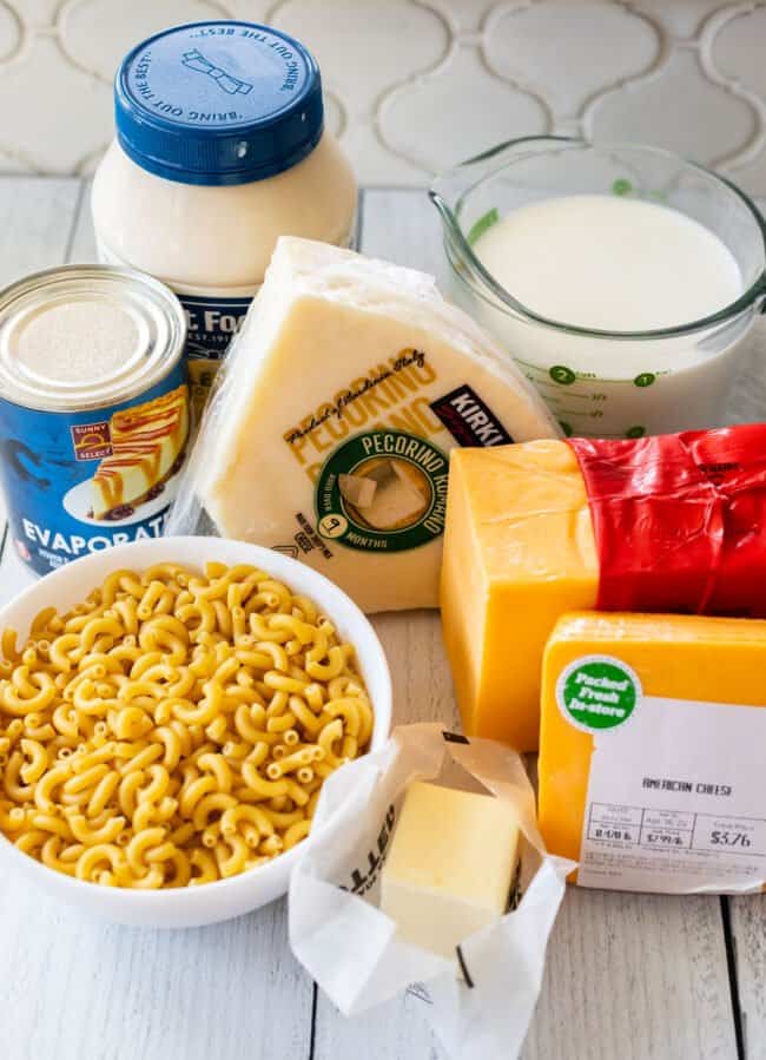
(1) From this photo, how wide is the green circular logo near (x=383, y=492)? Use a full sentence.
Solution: Side to side, the width of the green circular logo near (x=383, y=492) is about 5.8 cm.
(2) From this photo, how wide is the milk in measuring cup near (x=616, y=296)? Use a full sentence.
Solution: Side to side, the width of the milk in measuring cup near (x=616, y=296) is about 12.6 cm.
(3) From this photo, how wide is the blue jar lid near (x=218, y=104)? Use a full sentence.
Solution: Side to side, the width of the blue jar lid near (x=218, y=104) is about 8.3 cm.
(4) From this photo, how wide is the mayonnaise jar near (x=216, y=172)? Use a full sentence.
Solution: Side to side, the width of the mayonnaise jar near (x=216, y=172) is about 10.2 cm.
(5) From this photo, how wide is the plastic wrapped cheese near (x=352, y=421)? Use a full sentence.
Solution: Side to side, the width of the plastic wrapped cheese near (x=352, y=421) is about 13.7 cm.
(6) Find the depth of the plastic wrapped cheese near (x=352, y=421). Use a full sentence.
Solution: The estimated depth of the plastic wrapped cheese near (x=352, y=421) from the camera is 88.5 cm.
